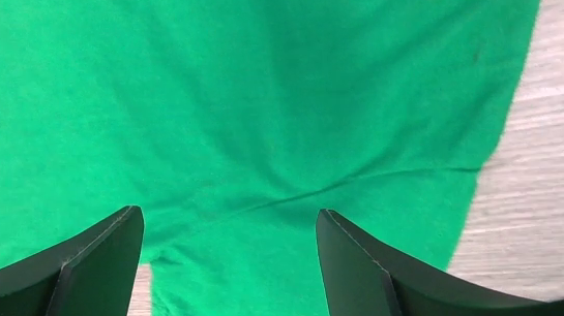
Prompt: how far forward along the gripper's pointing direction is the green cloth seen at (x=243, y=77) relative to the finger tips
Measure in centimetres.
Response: 9.2

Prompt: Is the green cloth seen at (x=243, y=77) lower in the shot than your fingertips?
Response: no

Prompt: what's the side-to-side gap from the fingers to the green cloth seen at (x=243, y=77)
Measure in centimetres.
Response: 0.7 right

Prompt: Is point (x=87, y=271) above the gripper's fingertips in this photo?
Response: no

